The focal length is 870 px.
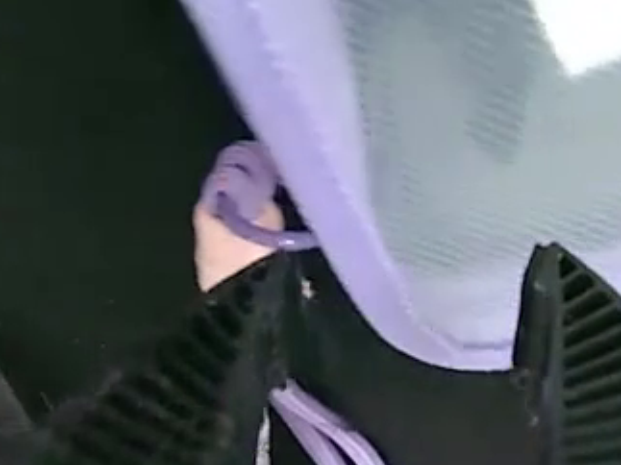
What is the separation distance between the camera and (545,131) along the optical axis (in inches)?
6.25

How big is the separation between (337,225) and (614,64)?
58mm

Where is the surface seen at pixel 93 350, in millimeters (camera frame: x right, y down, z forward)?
(-50, 27, 206)

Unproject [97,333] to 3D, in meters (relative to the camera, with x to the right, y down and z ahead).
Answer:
(-0.048, 0.023, 0.202)

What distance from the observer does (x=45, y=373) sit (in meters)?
0.21

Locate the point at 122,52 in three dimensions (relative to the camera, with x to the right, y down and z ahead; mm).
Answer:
(-35, -33, 161)

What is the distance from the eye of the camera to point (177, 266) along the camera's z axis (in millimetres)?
189

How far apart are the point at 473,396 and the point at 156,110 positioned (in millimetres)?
96

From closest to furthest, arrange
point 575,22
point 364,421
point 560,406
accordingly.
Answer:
point 560,406
point 575,22
point 364,421

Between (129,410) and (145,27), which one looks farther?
(145,27)

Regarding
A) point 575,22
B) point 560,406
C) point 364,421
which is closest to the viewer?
point 560,406

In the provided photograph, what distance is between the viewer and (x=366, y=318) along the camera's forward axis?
7.49 inches

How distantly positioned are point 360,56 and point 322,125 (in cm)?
1.5

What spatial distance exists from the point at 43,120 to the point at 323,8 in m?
0.06

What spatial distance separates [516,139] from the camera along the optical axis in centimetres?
16.0

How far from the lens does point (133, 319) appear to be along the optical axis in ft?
0.65

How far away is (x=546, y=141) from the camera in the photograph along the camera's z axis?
160 millimetres

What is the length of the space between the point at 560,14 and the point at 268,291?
0.07 meters

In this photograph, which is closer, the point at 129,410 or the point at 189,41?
the point at 129,410

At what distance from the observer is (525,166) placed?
163 mm

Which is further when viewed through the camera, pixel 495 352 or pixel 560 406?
pixel 495 352

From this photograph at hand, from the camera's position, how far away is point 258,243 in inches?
6.69

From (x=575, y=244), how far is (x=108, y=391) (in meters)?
0.10
